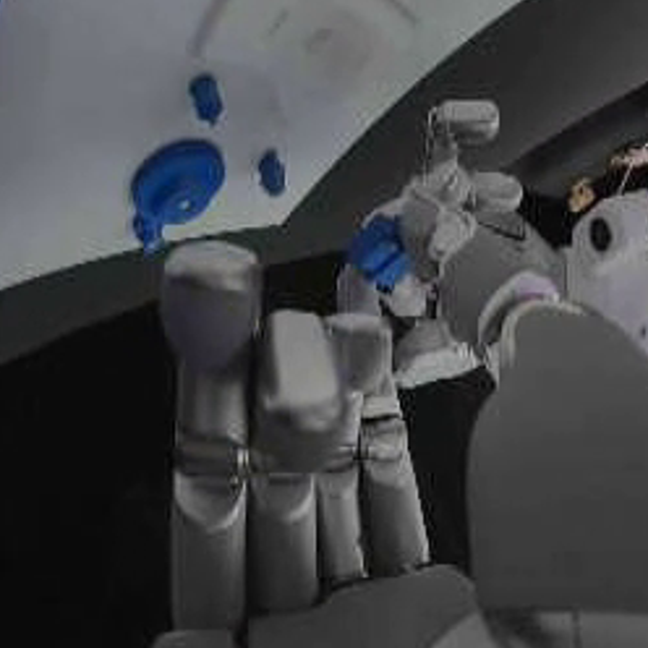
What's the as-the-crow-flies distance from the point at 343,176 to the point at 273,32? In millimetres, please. About 223 mm apart.
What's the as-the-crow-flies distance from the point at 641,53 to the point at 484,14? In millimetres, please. About 319 mm apart.
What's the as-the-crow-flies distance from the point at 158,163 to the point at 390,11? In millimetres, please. About 144 mm apart.
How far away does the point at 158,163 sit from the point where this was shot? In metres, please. 0.19 m.
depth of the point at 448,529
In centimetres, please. Its depth is about 113 cm.
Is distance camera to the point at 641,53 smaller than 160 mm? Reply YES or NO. NO
